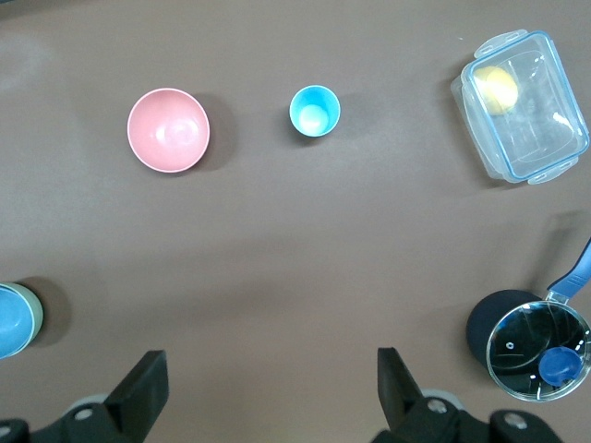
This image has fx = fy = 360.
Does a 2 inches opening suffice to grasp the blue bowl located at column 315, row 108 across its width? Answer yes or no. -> no
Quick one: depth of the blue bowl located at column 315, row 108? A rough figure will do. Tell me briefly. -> 24 inches from the camera.
